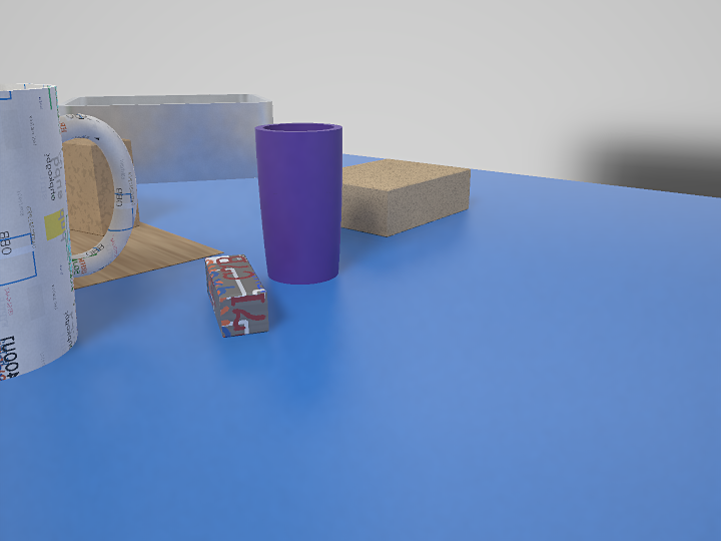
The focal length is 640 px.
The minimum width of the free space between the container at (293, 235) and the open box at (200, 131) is 26.8 cm.
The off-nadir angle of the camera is 71°.
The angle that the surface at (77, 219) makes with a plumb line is 0°.
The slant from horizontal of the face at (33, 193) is 87°.
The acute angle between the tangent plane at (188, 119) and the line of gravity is 0°.
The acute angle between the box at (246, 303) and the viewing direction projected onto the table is 19°.
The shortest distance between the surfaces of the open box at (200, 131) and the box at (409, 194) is 14.2 cm.
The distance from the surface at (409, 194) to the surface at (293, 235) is 12.6 cm.
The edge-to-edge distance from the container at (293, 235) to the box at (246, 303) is 1.6 cm.
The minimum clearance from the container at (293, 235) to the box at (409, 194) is 6.4 cm.
